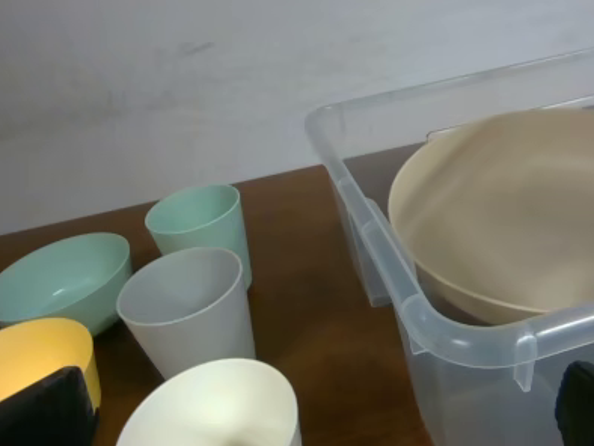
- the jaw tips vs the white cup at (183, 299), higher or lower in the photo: lower
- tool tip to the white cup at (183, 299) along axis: 20 centimeters
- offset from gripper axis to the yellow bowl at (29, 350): 21 centimeters left and 16 centimeters down
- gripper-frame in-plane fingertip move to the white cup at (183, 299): 10 centimeters left and 12 centimeters down
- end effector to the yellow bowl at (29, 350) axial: 19 centimeters
